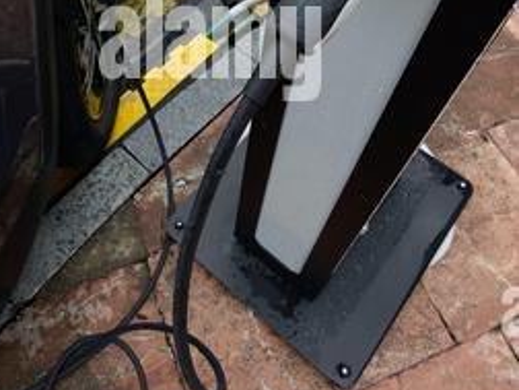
- Checking: how far is the black charging station base plate at (355, 279) from my camera right now? (Unit: feet) Digits only.
= 5.1
- In this image, which is closer: the white panel on charging post at (363, 60) or the surface at (478, 355)?
= white panel on charging post at (363, 60)
- How far is the surface at (458, 333) from where the picture was taken? (Unit: feet) Digits only.
= 5.0
- What's the camera's distance to the surface at (470, 372)? (Unit: feet) Digits only.
= 4.9
- Compute the depth of the surface at (85, 265) in camera coordinates. (Unit: feet) Digits only.
= 5.2
- In the actual world, the white panel on charging post at (363, 60) is how far from the black charging station base plate at (355, 279)? (Unit: feet) Digits only.
= 1.8
